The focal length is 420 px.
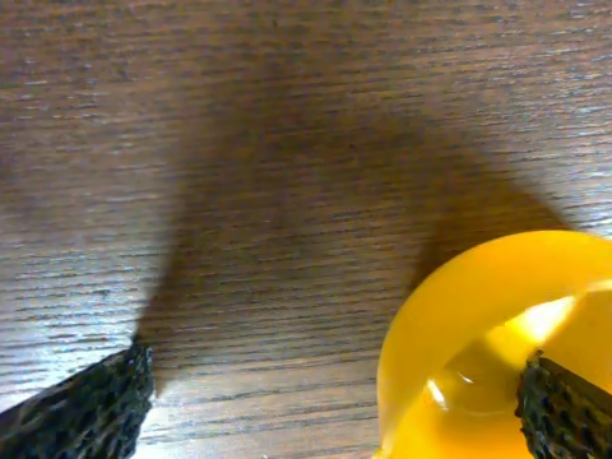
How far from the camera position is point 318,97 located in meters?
0.080

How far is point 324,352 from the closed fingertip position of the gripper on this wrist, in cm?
0.6

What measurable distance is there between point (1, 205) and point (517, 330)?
0.378 feet

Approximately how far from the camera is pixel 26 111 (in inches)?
3.36

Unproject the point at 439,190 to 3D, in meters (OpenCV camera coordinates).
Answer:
(0.028, -0.008, 0.084)

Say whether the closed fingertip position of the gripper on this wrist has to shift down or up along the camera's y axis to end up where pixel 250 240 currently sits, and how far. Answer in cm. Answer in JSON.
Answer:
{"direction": "up", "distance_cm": 3.2}

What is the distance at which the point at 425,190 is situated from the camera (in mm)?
84

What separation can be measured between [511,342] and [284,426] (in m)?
0.059

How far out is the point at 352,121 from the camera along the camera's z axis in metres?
0.081

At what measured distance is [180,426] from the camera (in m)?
0.107

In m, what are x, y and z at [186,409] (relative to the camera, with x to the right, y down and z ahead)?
(-0.029, 0.045, 0.105)

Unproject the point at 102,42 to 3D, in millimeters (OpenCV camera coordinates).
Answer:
(-38, -35, 80)

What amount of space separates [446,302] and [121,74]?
0.076m

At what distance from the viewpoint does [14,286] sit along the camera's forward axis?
0.098 metres

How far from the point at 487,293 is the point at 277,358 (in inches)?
2.04

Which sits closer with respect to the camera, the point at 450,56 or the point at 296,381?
the point at 450,56

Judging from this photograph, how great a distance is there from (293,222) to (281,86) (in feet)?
0.090

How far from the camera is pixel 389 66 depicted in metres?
0.078

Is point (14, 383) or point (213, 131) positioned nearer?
point (213, 131)

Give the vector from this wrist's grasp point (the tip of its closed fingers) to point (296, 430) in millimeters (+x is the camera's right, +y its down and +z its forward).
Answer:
(-10, 17, 10)

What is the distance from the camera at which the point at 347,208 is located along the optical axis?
0.087 meters

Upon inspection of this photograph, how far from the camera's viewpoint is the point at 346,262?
0.090 m

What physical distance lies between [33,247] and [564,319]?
4.67 inches

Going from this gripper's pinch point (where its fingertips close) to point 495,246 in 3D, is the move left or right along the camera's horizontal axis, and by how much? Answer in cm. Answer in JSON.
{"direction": "right", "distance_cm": 3.2}
